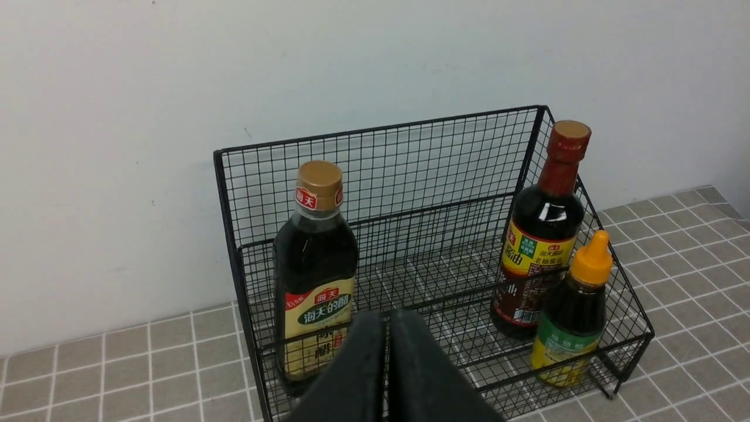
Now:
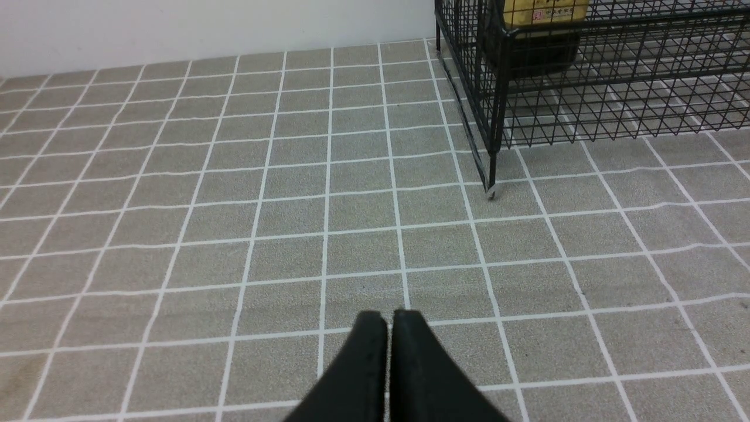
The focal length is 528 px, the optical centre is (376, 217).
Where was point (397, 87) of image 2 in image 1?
[210, 374]
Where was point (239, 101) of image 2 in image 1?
[62, 414]
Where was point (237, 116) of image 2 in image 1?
out of view
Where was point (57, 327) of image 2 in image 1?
out of view
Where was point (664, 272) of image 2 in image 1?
out of view
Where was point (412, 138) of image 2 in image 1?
out of view
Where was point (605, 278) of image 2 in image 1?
out of view
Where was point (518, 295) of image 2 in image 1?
out of view
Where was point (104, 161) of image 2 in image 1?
out of view
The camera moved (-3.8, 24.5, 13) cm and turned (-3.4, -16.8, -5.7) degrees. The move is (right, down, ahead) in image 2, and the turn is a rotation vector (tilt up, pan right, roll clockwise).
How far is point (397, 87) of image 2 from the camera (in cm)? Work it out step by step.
Match in image 1: (210, 374)
Lens distortion: small
Corrected for the turn = (210, 374) rotated by (3.4, 16.8, 5.7) degrees = (359, 325)
Shift in y = 325 - 87 = 238 px
Pixels from centre = 325 - 217 = 108 px
Depth = (focal length * move down - pixels from centre * move ahead) / shift = (528 * 24.5 - 108 * 13) / 238 = (12936 - 1404) / 238 = 11532 / 238 = 48.5 cm
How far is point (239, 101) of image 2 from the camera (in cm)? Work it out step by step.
Match in image 1: (62, 414)
Lens distortion: small
Corrected for the turn = (62, 414) rotated by (3.4, 16.8, 5.7) degrees = (235, 338)
Shift in y = 338 - 101 = 237 px
Pixels from centre = 338 - 217 = 121 px
Depth = (focal length * move down - pixels from centre * move ahead) / shift = (528 * 24.5 - 121 * 13) / 237 = (12936 - 1573) / 237 = 11363 / 237 = 47.9 cm
